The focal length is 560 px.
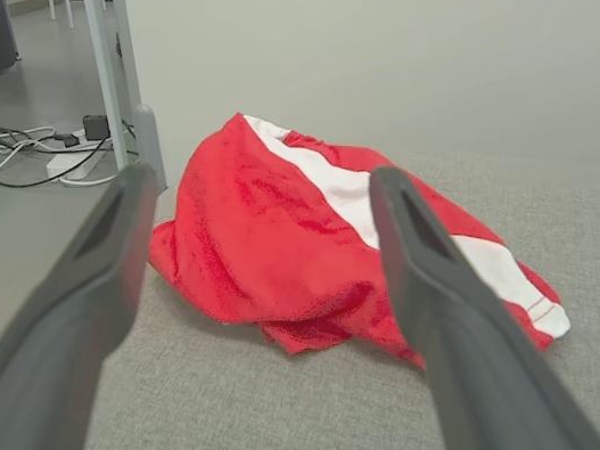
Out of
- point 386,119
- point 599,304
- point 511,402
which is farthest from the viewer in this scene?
point 386,119

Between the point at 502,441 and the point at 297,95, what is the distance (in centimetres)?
81.9

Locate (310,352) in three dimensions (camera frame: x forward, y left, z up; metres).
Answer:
(0.293, -0.006, -0.063)

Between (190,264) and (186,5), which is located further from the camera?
(186,5)

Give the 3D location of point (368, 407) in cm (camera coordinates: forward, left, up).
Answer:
(26.4, -3.1, -8.1)

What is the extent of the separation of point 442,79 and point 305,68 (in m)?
0.202

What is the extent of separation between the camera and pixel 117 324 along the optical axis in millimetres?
84

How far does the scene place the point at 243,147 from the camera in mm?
375

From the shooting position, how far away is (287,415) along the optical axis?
264mm

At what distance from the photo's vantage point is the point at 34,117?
160.6 cm

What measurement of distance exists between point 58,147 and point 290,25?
2.881 ft

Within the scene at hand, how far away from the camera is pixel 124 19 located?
2.957 feet

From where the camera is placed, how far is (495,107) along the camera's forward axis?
74.2 centimetres

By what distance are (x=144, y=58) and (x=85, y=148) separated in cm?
52.0

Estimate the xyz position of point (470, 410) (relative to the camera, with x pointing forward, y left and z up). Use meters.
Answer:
(0.066, -0.019, -0.021)

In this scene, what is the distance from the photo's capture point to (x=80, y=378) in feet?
0.241

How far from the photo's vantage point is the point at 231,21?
0.824 meters

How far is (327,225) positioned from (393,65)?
49.1 cm

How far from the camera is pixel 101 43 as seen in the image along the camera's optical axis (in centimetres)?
106.0

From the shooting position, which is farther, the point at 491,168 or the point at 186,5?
the point at 186,5

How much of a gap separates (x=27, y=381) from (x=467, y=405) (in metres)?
0.051

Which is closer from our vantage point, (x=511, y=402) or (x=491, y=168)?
(x=511, y=402)

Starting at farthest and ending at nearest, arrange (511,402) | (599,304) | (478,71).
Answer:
(478,71)
(599,304)
(511,402)
